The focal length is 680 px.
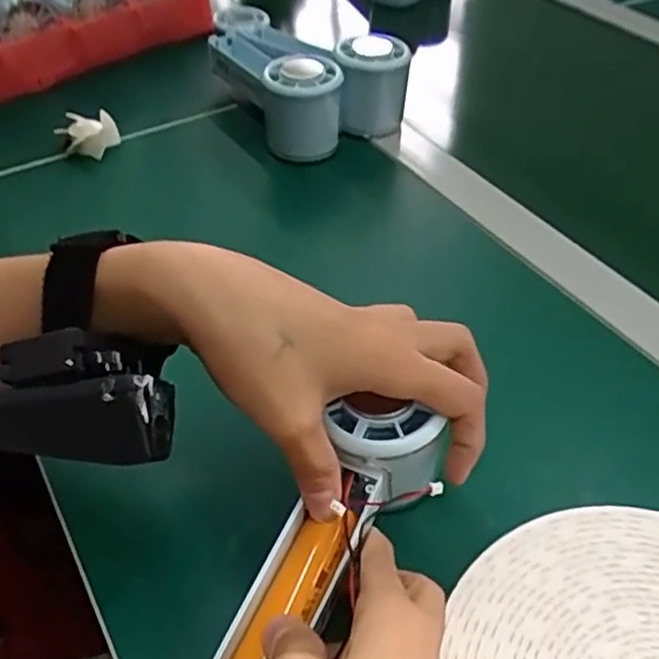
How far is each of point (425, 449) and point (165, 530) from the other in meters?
0.125

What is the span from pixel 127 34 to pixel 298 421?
0.499 m

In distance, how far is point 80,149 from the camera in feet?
1.668

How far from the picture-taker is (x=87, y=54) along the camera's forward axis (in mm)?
585

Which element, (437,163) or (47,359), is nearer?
(47,359)

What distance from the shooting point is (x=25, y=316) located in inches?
9.61

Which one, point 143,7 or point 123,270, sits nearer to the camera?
point 123,270

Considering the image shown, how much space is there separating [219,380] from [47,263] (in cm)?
7.7

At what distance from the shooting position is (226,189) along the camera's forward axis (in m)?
0.508

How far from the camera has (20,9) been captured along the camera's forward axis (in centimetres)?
56.0

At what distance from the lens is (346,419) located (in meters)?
0.274

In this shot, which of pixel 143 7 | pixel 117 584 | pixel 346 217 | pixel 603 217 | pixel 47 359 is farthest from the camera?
pixel 603 217

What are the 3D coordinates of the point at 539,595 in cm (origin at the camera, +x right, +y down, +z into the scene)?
(8.0, 10.1, 26.0)

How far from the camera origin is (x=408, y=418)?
0.885 ft

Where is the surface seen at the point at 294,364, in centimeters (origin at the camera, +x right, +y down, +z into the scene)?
(-1.2, 1.2, 23.3)

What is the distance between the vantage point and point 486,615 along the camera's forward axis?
25.5 centimetres

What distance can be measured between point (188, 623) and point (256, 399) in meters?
0.103

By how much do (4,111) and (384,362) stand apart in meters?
0.427

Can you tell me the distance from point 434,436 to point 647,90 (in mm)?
442

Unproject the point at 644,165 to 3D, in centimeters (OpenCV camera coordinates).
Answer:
(34.2, -17.8, 74.1)

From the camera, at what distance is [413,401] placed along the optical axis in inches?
10.40

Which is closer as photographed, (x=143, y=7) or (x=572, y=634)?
(x=572, y=634)

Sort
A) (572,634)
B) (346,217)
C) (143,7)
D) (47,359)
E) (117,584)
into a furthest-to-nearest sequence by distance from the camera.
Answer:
1. (143,7)
2. (346,217)
3. (117,584)
4. (572,634)
5. (47,359)
